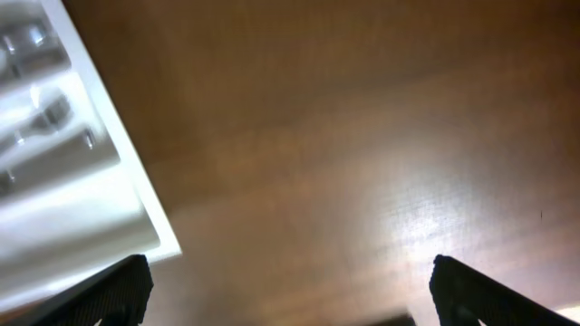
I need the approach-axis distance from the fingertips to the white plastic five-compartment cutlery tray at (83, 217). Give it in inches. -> Approx. 9.3 inches.
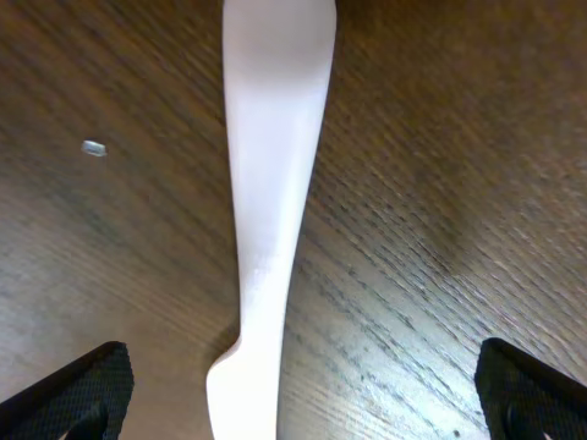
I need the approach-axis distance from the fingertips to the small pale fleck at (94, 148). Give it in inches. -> Approx. 0.8 inches.
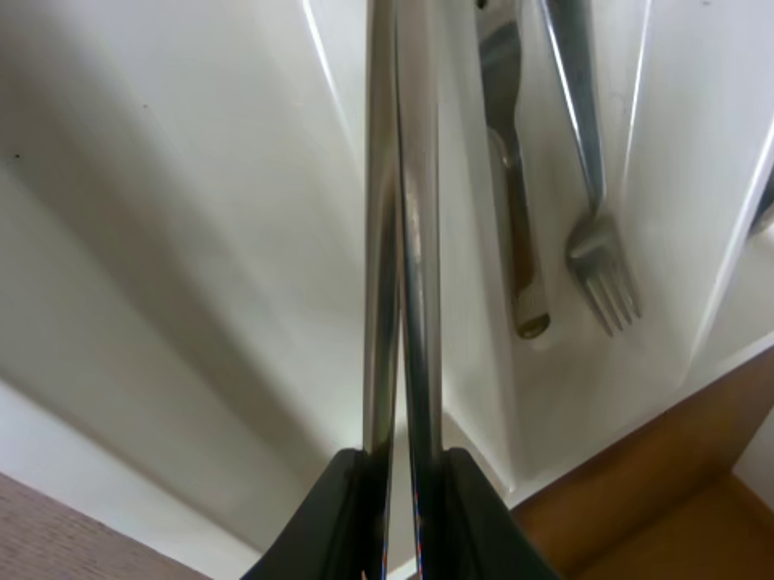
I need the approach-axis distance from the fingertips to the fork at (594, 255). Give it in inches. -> Approx. 5.6 inches.
